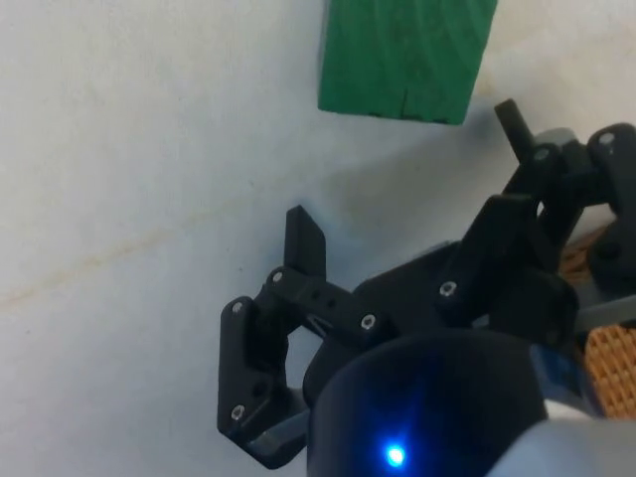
Of the two, point (96, 450) and point (225, 102), the one nearest the camera is point (225, 102).
The vector from point (428, 178) to point (225, 102) has a length of 9.3 cm.
Going straight from point (436, 196) to point (182, 439) covers 22.7 cm.
The segment joining point (96, 450) and point (388, 241) has a length of 24.0 cm.
The distance from the camera to point (182, 439) is 38.0 cm.
The camera depth at point (388, 241) is 28.7 cm.
Seen from the camera, point (436, 196) lies at a depth of 27.2 cm.
The picture puts point (96, 176) at a depth of 26.6 cm.
